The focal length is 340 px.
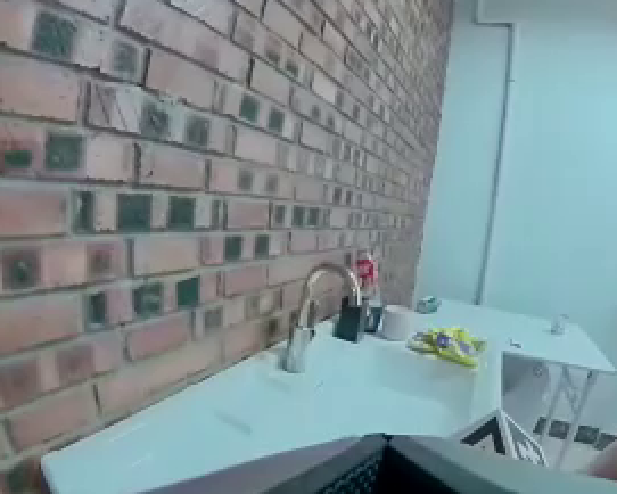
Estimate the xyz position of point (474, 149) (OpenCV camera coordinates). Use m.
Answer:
(0.909, -0.567, 1.752)

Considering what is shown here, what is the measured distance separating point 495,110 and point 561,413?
5.559ft

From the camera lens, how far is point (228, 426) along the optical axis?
531 millimetres

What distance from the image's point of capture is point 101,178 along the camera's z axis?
399 millimetres

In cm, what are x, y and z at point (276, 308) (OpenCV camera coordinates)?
(-7.3, 13.6, 77.0)

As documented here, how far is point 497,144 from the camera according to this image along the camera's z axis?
1685mm

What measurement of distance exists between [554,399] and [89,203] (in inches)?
65.46

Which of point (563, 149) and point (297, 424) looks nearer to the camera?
point (297, 424)

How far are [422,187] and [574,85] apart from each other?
1.038m

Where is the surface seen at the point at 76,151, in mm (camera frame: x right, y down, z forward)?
(-264, -107, 366)

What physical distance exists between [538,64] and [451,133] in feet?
2.075

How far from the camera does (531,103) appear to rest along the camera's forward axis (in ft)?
5.110

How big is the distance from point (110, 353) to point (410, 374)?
68.4 cm

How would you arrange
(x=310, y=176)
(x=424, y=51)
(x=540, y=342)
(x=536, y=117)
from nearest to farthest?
(x=310, y=176), (x=540, y=342), (x=424, y=51), (x=536, y=117)

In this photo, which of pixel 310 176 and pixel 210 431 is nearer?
pixel 210 431

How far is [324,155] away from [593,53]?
176.8cm

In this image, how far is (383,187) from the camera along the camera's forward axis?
1233 mm

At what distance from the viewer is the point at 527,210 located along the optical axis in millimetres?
1614

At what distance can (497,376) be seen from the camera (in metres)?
0.725

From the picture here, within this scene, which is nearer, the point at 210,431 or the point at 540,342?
the point at 210,431

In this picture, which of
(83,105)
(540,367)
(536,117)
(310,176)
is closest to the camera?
(83,105)

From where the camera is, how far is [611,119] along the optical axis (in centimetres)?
133.4

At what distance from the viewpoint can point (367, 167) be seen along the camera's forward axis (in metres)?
1.075
